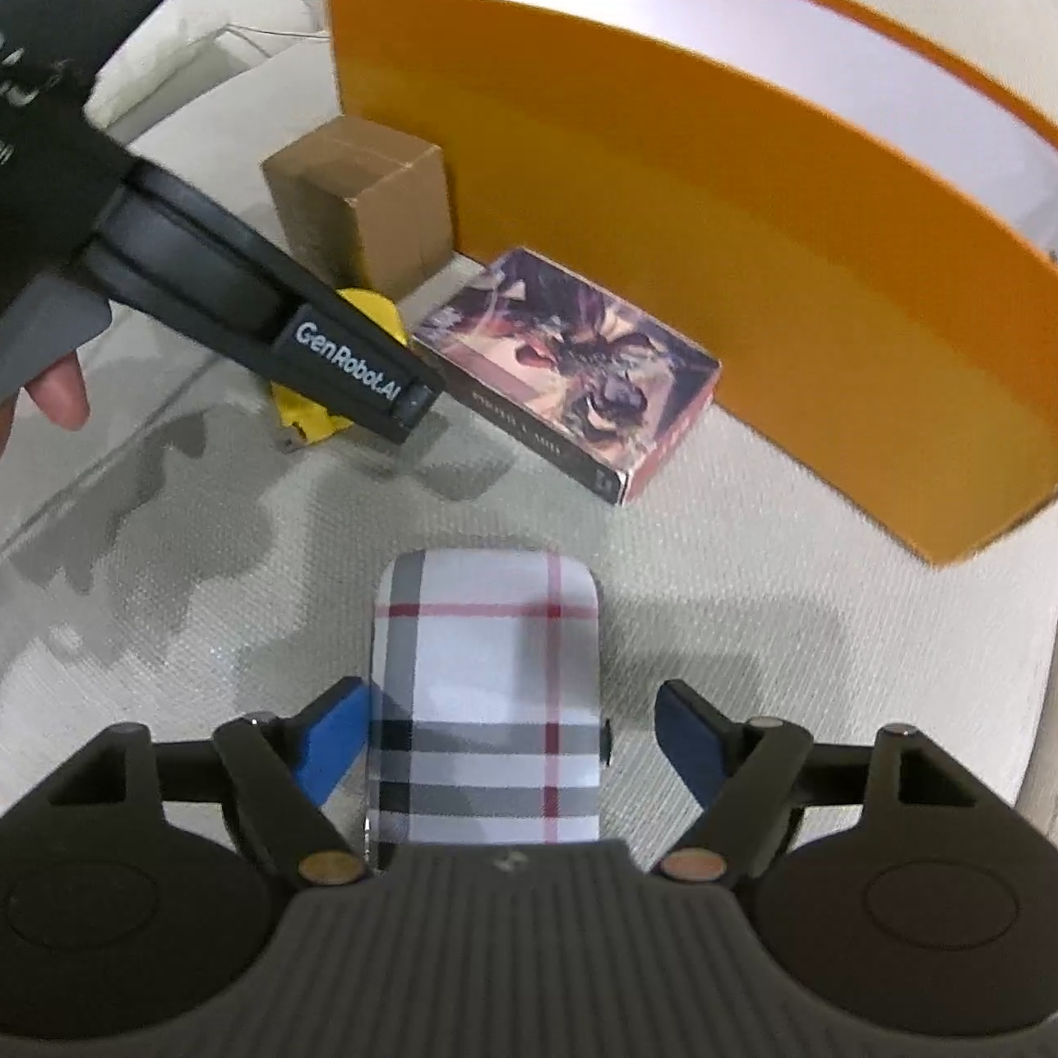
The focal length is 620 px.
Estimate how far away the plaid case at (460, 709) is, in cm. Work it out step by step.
Physical span ~ 5.1 cm
Edges: (373, 709), (599, 709)
Span in pixels = 599 - 373 = 226 px
Distance = focal length * physical span / span in pixels = 620 * 5.1 / 226 = 14.0 cm
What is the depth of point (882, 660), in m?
0.20
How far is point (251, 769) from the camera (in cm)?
7.6
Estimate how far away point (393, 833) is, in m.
0.12
